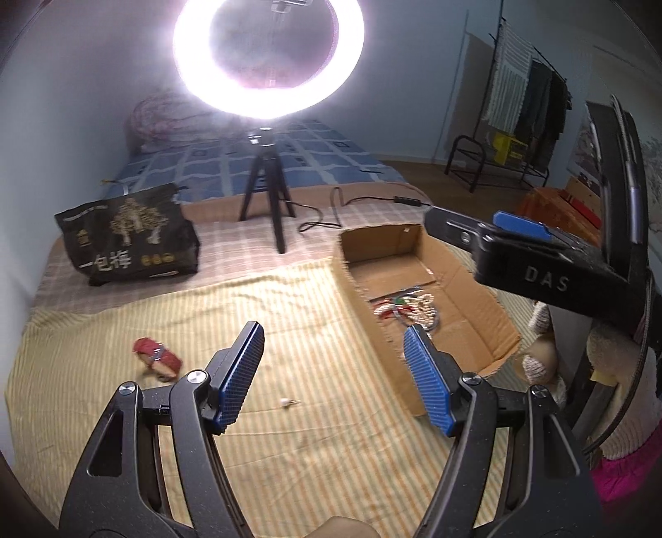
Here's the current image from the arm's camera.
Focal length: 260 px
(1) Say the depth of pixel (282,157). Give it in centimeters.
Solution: Estimated at 82.2 centimeters.
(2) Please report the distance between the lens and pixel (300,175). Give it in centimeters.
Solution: Somewhere near 70.8 centimeters.
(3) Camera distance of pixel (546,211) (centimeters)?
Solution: It's roughly 118.4 centimeters from the lens.
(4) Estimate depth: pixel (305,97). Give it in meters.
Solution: 0.320 meters, roughly.
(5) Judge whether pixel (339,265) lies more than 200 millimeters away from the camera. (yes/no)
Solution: Yes
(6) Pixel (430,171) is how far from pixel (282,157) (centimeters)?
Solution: Straight line: 152.8 centimeters.
